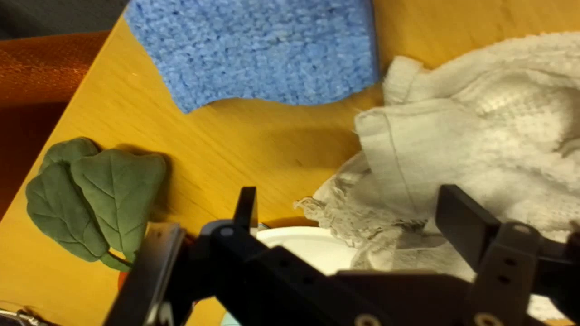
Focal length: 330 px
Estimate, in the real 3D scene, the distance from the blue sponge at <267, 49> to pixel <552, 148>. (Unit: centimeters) about 13.9 centimeters
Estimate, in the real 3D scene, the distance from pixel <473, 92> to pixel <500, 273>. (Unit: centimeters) about 10.3 centimeters
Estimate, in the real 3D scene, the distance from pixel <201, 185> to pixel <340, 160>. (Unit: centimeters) about 11.7 centimeters
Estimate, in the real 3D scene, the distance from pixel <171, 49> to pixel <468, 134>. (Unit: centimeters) about 15.2 centimeters
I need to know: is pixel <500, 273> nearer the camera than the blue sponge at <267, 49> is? yep
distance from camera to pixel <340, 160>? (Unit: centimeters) about 22.9 centimeters
